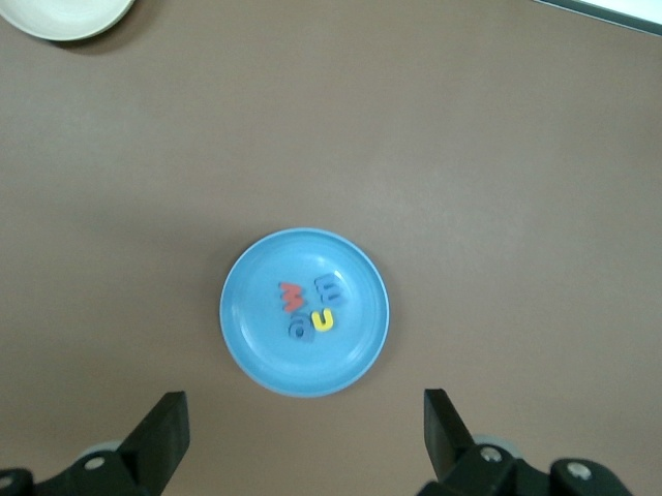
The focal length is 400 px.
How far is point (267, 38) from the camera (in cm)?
47.4
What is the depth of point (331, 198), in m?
0.48
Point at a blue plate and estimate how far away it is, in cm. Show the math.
Pixel: (304, 299)
Edge pixels: (220, 312), (388, 312)
Span in the image = 388 - 220 = 168 px
Actual span ≈ 19.5 cm
Depth = focal length × actual span / span in the image = 400 × 19.5 / 168 = 46.4 cm
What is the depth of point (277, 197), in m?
0.48
